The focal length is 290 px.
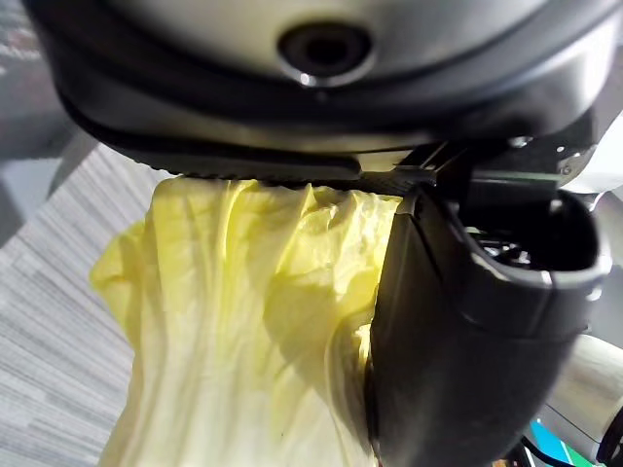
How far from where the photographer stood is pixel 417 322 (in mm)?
62

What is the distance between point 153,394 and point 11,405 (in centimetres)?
90.5

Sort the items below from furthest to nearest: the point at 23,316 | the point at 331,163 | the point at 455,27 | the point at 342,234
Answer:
the point at 23,316 > the point at 342,234 > the point at 331,163 > the point at 455,27

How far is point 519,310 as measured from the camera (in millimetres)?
45

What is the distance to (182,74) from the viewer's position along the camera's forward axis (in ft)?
0.14

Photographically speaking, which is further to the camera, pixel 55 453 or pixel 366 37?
pixel 55 453

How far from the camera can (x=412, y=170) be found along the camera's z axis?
0.210 feet

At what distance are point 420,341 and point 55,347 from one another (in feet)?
3.25

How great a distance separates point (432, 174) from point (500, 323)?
0.03 m

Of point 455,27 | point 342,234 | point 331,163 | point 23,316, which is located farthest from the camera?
point 23,316

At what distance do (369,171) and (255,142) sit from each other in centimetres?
2.5

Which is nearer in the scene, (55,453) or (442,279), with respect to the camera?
(442,279)

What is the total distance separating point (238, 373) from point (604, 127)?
0.11 metres

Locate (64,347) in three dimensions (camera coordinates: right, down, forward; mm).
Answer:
(-672, 256, 744)

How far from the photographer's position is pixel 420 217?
0.205 ft

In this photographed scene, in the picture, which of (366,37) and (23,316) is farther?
(23,316)

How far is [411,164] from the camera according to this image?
6.1cm

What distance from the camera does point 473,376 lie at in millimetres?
53

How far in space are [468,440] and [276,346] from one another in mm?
51

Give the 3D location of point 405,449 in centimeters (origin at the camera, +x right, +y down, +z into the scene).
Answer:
(2.1, 5.2, 7.4)

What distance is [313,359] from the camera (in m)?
0.08

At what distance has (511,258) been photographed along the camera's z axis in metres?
0.06

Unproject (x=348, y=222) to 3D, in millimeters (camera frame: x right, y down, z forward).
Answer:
(8, -9, 95)
